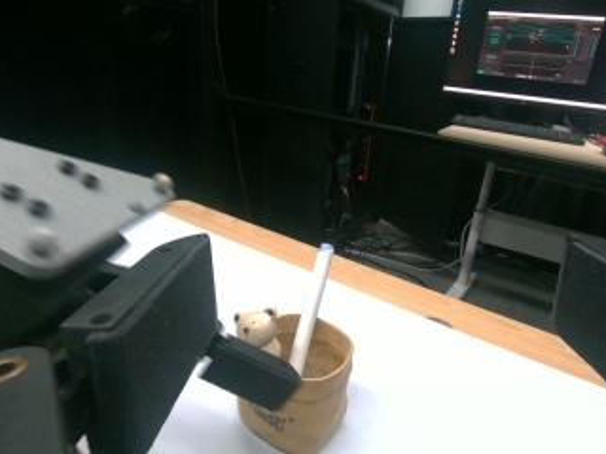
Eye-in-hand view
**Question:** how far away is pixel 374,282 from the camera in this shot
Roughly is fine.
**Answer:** 57 centimetres.

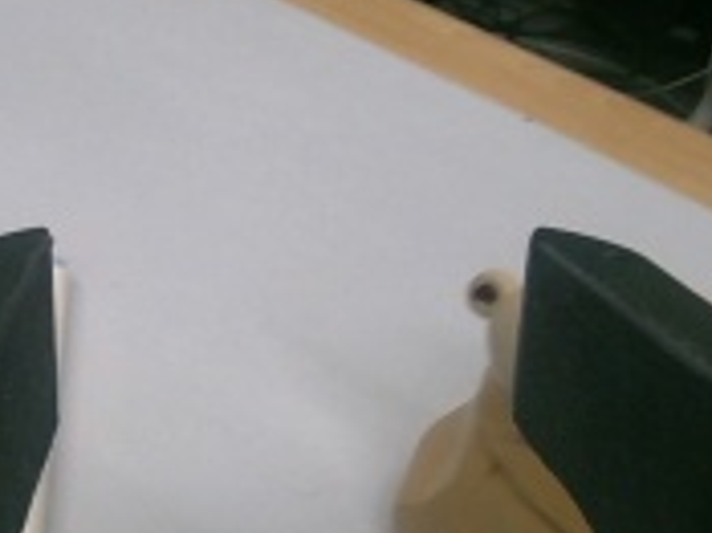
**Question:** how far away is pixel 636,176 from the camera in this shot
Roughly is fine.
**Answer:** 41 centimetres.

